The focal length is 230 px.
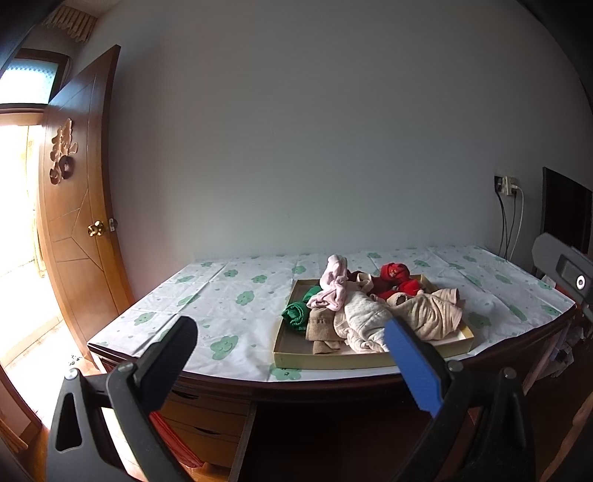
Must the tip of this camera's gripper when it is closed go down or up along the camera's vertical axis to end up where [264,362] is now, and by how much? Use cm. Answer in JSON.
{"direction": "down", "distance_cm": 13.0}

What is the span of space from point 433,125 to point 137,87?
4.381 ft

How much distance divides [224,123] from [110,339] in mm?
791

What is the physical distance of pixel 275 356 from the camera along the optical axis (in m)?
0.298

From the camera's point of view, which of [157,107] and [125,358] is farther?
[157,107]

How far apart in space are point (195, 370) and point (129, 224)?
35.23 inches

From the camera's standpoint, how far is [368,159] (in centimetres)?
72.1

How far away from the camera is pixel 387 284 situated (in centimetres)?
43.8

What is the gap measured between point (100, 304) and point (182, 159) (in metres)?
0.834

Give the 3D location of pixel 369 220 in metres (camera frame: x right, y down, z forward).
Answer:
(0.293, -0.121, 0.776)

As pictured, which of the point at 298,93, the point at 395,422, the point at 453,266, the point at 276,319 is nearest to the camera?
the point at 395,422

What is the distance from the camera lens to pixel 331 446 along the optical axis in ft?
0.853

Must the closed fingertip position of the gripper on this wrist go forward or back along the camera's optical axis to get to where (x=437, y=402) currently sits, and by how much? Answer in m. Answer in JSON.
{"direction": "back", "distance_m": 0.078}

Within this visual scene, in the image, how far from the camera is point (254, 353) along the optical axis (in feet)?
1.100

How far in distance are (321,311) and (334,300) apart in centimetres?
2.8

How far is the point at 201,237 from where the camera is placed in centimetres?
85.6

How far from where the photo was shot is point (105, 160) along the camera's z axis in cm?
67.1

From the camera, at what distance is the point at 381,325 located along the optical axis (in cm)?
31.2

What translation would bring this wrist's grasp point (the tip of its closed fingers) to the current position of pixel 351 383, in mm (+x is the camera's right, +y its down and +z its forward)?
(82, 134, 121)

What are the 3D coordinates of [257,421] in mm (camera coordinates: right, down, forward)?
(-49, 269, 290)

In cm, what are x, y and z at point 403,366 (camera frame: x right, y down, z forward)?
(5.3, 5.2, 8.5)

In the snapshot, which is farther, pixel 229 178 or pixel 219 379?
pixel 229 178

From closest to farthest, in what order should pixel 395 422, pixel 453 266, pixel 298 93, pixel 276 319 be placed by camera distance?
1. pixel 395 422
2. pixel 276 319
3. pixel 453 266
4. pixel 298 93

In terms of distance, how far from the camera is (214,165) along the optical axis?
0.778 meters

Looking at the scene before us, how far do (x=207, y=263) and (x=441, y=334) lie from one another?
2.559ft

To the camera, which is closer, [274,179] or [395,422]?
[395,422]

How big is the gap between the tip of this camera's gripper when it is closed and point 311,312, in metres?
0.261
